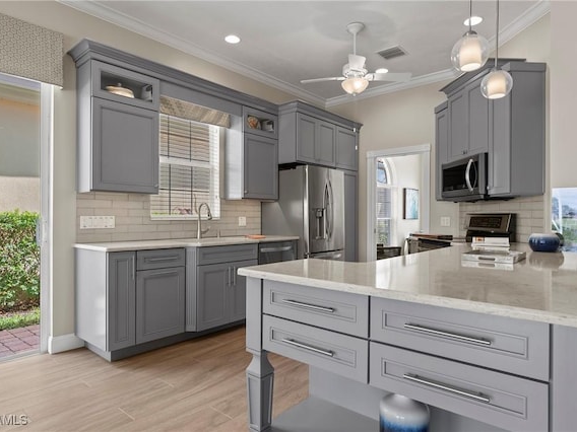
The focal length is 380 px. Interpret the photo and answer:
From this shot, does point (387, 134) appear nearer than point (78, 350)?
No

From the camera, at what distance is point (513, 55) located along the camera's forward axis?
3.87 m

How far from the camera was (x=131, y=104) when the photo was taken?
10.8ft

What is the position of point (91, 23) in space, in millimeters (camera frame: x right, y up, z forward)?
(-1760, 1723, 3335)

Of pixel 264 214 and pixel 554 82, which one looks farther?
pixel 264 214

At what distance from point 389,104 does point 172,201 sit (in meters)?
3.35

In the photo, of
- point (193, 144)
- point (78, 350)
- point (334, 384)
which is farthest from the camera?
point (193, 144)

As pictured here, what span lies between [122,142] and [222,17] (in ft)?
4.95

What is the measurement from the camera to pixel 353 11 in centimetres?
345

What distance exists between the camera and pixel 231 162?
4.44 m

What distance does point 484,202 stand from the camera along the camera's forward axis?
4.37m

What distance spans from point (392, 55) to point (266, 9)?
66.8 inches

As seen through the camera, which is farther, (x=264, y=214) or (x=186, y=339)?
(x=264, y=214)

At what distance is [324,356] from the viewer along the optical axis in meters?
1.44

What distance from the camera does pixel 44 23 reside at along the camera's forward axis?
3038mm

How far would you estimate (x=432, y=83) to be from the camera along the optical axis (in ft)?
16.3

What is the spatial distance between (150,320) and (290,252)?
181 centimetres

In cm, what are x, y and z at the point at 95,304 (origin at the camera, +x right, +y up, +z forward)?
(-154, -71, 297)

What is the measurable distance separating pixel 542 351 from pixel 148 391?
2288mm

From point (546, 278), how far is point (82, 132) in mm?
3360

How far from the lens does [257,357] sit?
5.55 feet

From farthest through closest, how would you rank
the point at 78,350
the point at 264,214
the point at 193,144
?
the point at 264,214 → the point at 193,144 → the point at 78,350

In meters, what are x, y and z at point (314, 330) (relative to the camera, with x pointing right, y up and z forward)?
(0.10, -0.45, 1.48)
